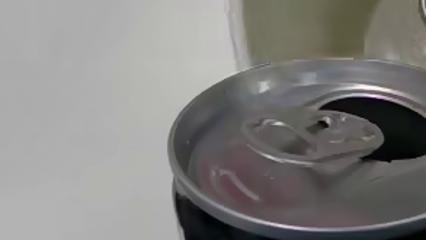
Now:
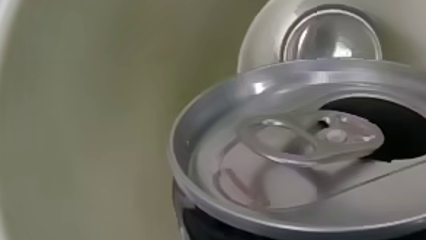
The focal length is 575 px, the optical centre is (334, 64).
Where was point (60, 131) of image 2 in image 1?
out of view
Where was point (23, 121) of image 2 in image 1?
out of view
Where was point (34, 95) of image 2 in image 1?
out of view
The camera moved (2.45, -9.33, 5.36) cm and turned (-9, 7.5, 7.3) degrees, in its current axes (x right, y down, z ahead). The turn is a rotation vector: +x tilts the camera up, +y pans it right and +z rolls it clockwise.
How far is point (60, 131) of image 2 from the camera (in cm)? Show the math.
In image 1: out of view, so can't triangulate
Depth ≈ 18.8 cm
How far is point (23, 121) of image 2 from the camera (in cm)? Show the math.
In image 1: out of view, so can't triangulate
Depth ≈ 17.2 cm
